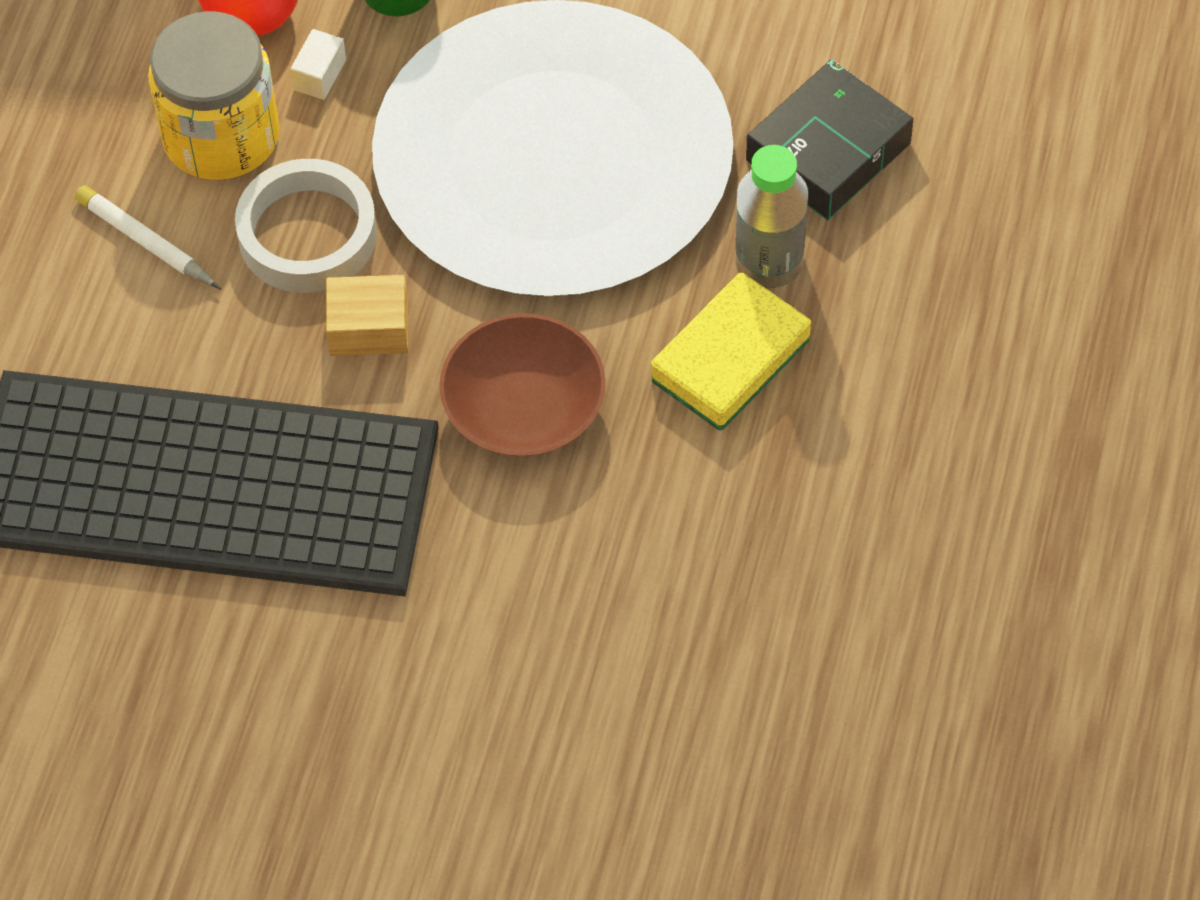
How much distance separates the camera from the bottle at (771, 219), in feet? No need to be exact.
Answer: 7
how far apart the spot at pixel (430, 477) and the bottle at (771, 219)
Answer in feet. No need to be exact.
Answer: 1
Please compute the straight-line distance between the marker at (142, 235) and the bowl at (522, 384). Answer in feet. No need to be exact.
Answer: 1
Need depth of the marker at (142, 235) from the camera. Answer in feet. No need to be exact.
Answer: 8
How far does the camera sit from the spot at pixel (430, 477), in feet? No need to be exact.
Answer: 7
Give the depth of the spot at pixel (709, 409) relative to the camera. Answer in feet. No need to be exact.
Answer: 7
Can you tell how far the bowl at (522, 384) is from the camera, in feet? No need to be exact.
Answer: 7
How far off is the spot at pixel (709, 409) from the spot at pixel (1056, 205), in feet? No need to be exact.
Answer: 1
